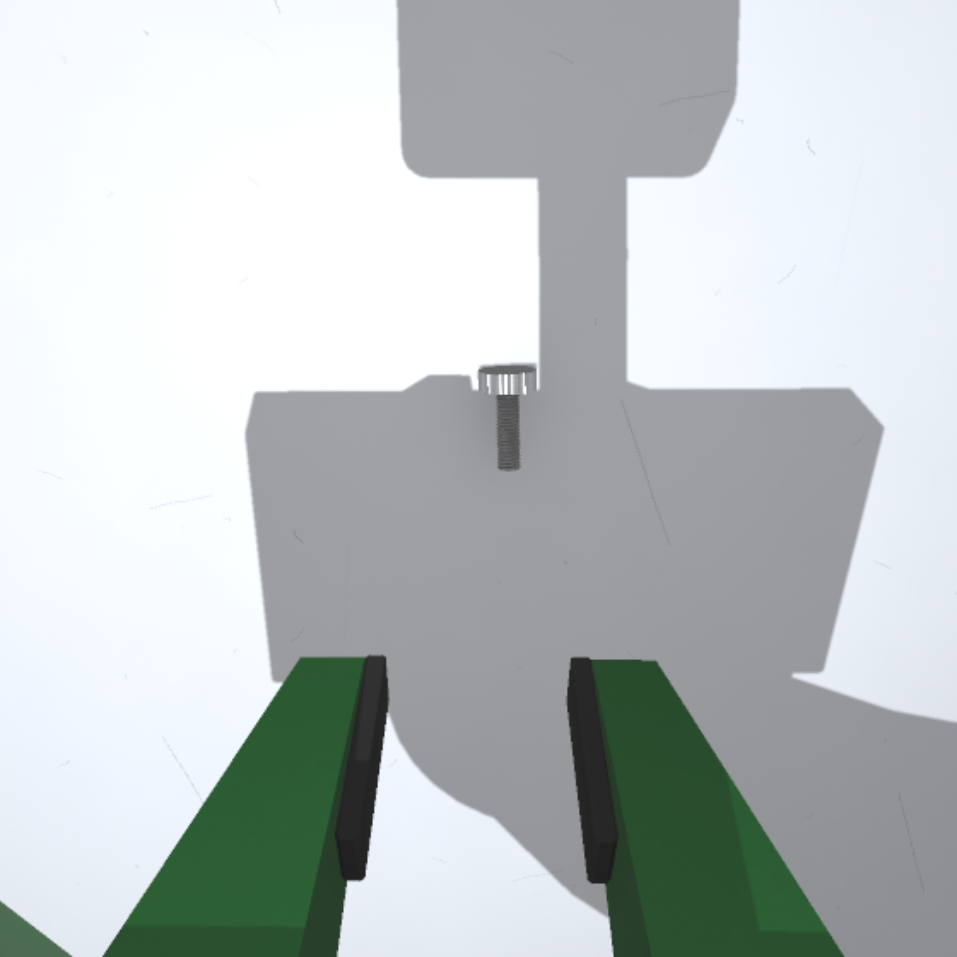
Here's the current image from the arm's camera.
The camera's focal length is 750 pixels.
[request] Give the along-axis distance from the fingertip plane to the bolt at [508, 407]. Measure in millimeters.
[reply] 155 mm
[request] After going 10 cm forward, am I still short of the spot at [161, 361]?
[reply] yes
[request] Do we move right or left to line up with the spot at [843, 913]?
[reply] right
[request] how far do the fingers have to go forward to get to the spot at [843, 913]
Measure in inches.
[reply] 4.6 in
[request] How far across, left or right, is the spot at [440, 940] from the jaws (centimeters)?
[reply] left 1.7 cm
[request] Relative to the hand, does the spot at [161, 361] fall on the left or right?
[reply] left
